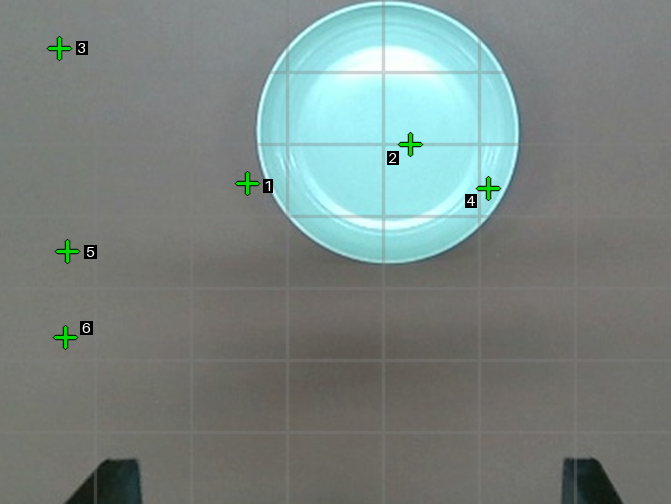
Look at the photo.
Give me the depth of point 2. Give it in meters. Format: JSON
{"answer_m": 0.551}
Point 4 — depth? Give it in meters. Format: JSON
{"answer_m": 0.541}
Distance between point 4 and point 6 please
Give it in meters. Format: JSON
{"answer_m": 0.368}
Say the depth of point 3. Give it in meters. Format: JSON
{"answer_m": 0.561}
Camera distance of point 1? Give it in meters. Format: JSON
{"answer_m": 0.574}
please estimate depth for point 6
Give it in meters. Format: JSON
{"answer_m": 0.615}
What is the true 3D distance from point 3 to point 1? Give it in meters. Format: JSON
{"answer_m": 0.177}
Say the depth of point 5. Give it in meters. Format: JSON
{"answer_m": 0.598}
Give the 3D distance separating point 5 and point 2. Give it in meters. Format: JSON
{"answer_m": 0.291}
